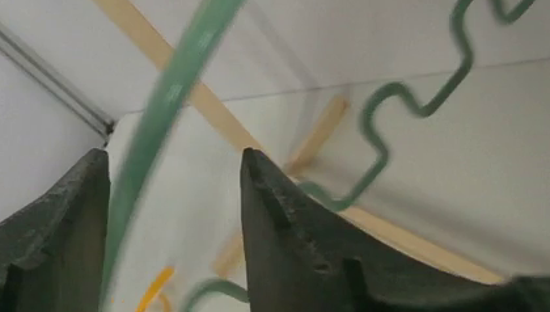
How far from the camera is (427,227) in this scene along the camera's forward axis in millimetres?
616

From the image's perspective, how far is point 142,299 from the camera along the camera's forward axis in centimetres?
74.8

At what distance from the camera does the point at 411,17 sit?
646 mm

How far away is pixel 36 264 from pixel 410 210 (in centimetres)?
58.9

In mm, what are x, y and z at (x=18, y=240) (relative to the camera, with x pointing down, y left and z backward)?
(13, 39, -83)

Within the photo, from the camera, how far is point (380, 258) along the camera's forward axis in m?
0.084

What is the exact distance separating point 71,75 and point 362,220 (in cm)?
59.1

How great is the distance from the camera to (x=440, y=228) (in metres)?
0.608

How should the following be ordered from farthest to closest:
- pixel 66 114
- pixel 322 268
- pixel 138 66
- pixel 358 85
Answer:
1. pixel 66 114
2. pixel 138 66
3. pixel 358 85
4. pixel 322 268

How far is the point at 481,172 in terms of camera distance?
62.0 centimetres

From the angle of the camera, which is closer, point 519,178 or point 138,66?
point 519,178

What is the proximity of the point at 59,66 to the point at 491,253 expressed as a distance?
0.723m

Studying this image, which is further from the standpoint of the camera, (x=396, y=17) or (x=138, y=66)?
(x=138, y=66)

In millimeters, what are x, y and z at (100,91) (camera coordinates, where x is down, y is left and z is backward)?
(-115, 315, -979)

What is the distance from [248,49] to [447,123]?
0.270 m

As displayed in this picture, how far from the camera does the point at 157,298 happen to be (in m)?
0.740

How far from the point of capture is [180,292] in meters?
0.728

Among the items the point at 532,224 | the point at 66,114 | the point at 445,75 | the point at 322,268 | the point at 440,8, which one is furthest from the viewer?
the point at 66,114

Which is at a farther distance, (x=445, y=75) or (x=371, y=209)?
(x=445, y=75)

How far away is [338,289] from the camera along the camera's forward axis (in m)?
0.066

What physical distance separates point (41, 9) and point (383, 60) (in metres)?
0.506

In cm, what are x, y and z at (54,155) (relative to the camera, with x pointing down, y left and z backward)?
(0.1, 40.0, -98.3)

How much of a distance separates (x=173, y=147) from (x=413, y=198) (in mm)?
406
